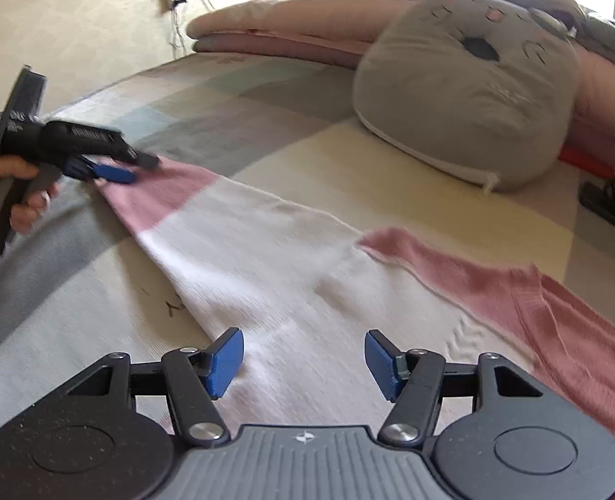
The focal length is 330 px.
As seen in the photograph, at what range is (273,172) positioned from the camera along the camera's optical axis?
0.362 metres

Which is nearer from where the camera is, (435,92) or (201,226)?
(201,226)

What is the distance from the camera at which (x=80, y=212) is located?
33.5 cm

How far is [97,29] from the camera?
1.084 meters

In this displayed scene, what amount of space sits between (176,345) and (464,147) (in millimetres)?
347

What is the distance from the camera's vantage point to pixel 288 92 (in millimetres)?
563

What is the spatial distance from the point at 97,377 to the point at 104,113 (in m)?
0.763

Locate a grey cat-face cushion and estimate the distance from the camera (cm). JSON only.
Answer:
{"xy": [471, 101], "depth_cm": 32.7}

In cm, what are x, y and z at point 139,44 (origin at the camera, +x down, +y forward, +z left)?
(-107.0, 130.0, 86.3)

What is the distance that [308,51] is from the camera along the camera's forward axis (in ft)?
2.375

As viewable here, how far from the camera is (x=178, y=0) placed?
1.273m

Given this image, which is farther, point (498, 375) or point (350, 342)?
point (350, 342)

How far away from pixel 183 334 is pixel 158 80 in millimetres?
826

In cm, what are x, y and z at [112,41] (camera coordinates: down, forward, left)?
(-104.4, 118.8, 96.0)

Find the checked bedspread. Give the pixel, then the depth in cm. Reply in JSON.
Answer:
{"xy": [405, 167], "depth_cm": 36.6}

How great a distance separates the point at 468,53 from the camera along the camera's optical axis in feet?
1.190

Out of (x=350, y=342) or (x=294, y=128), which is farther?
(x=294, y=128)

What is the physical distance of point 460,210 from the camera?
1.027 ft

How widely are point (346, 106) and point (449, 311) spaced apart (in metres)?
0.396
